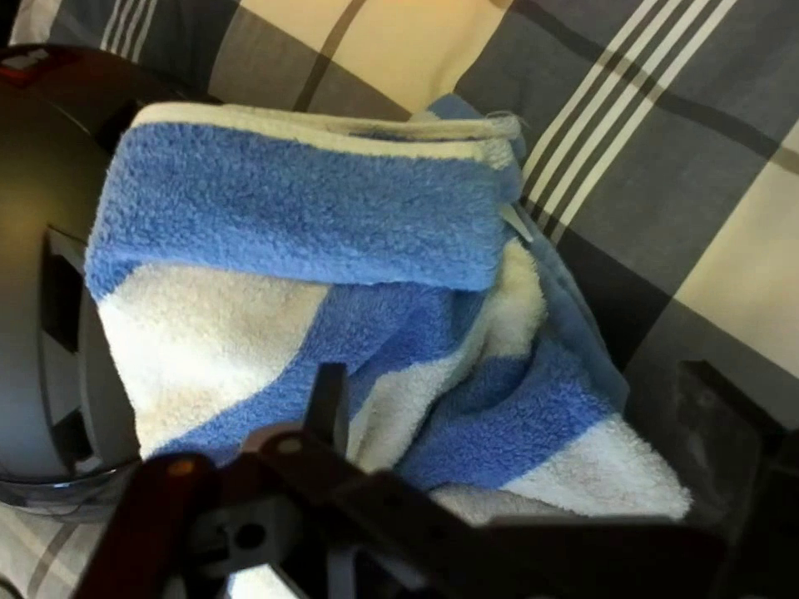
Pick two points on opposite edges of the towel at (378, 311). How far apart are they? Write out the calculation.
Real span ≈ 21.4 cm
Opposite edges: (102, 318), (585, 306)
Span in the image = √((585 − 102)² + (318 − 306)²) = 483 px
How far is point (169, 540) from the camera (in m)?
0.09
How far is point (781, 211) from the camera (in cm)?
27.3
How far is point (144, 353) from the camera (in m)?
0.25
